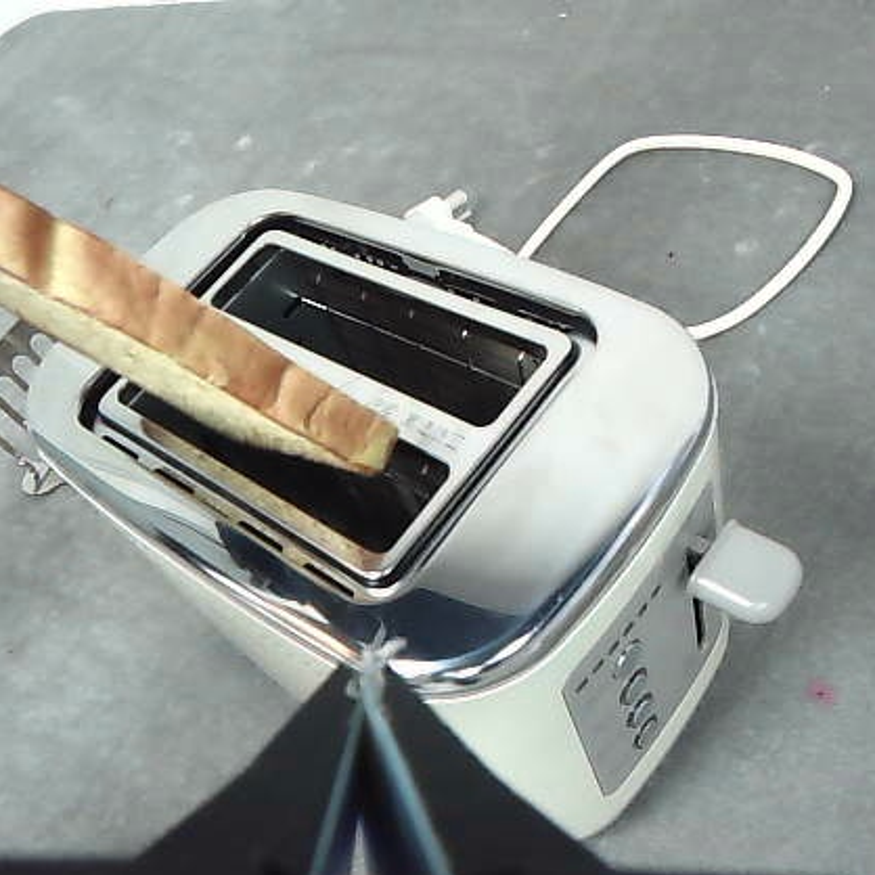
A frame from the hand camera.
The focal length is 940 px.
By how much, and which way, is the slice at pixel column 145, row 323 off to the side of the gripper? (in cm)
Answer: Left by 5.5 centimeters.
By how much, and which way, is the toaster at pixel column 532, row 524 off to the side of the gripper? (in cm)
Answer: Right by 4.4 centimeters.
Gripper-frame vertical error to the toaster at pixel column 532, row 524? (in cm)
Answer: Down by 3.1 centimeters.
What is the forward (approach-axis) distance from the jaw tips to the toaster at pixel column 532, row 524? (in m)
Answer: 0.132 meters.
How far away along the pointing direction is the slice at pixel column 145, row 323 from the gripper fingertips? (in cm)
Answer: 10.8 centimeters.
